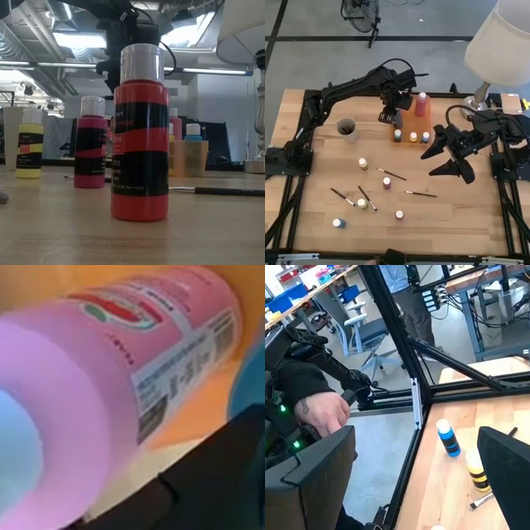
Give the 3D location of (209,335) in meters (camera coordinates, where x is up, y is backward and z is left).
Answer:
(0.021, -0.200, -0.026)

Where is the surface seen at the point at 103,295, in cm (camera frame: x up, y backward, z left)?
(2.9, -17.2, 0.8)

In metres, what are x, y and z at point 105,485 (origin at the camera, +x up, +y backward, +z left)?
(-0.019, -0.139, 0.005)

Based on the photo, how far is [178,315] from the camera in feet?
0.608

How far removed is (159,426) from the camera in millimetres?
164

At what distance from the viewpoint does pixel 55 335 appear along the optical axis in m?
0.136

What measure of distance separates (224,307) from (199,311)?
0.026 m

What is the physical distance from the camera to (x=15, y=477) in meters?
0.123

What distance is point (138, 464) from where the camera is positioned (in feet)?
0.963

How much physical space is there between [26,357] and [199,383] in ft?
0.245

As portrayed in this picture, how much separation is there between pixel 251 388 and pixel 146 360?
0.166ft

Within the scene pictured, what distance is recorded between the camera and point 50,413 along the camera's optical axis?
0.131 metres

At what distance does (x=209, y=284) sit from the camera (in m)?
0.229

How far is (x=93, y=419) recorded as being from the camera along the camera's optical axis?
13.3cm

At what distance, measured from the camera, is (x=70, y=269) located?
0.274 metres
